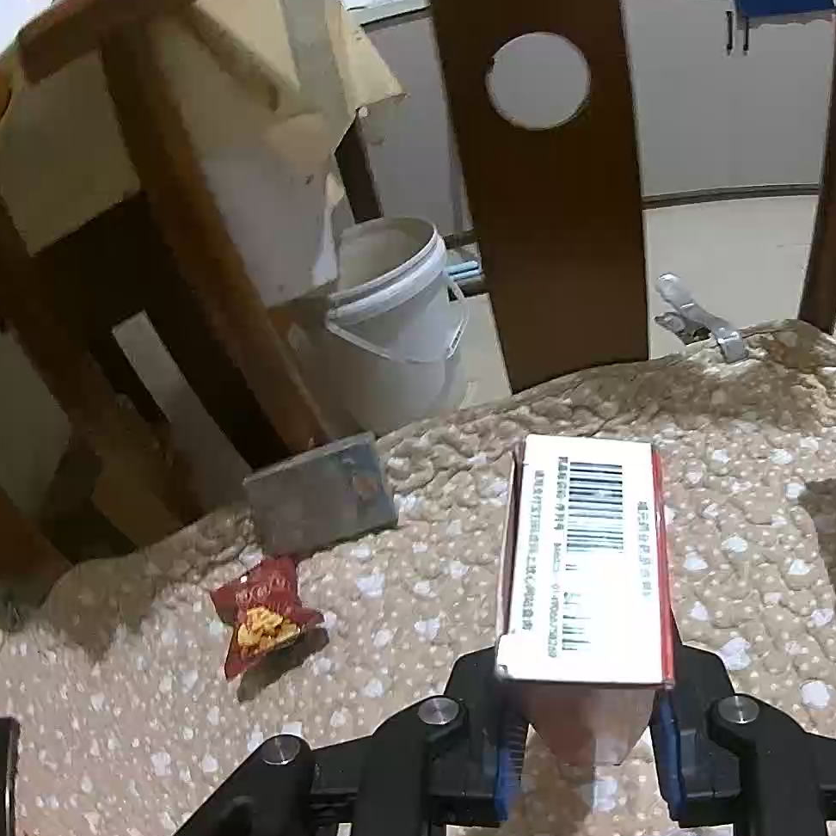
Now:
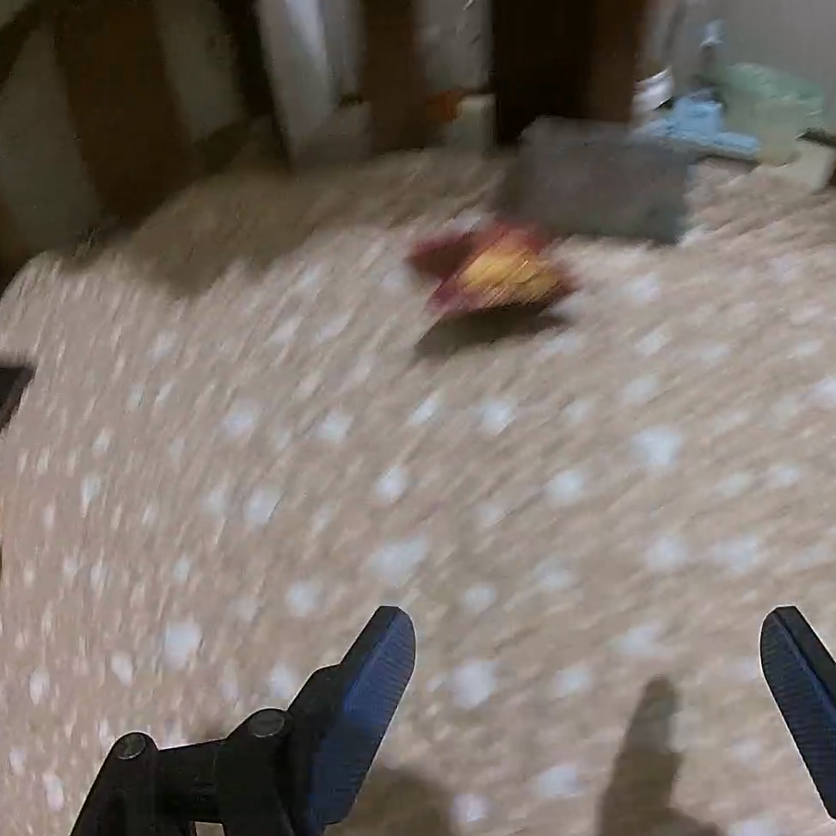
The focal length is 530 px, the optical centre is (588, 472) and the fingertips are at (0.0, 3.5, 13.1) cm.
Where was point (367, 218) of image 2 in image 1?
[183, 578]
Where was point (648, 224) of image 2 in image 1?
[365, 516]
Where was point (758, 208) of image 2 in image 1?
[453, 453]
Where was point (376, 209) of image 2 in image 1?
[185, 570]
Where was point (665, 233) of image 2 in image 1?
[382, 518]
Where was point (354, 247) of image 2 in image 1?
[184, 604]
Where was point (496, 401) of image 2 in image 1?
[289, 726]
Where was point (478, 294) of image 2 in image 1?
[250, 656]
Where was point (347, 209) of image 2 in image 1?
[168, 573]
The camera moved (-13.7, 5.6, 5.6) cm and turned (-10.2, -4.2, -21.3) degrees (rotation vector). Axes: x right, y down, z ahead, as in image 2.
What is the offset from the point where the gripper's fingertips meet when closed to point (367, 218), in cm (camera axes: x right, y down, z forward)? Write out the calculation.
Same point in image 1: (183, 578)
Lens distortion: too large to triangulate
Depth by eye ≈ 24.4 cm
Right of the camera ≈ -11.9 cm
Down from the camera ≈ -13.6 cm
From the fingertips = (right, down, depth) − fingertips = (-11.9, -13.6, 24.4) − (0.0, 3.5, 13.1) = (-11.9, -17.1, 11.3) cm
Would the fingertips close on that exact spot? no
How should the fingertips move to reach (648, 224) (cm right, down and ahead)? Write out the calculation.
Same point in image 1: (365, 516)
Lens distortion: too large to triangulate
Depth by eye ≈ 25.0 cm
Right of the camera ≈ 3.0 cm
Down from the camera ≈ -12.7 cm
From the fingertips = (right, down, depth) − fingertips = (3.0, -12.7, 25.0) − (0.0, 3.5, 13.1) = (3.0, -16.2, 11.9) cm
Would the fingertips close on that exact spot? no
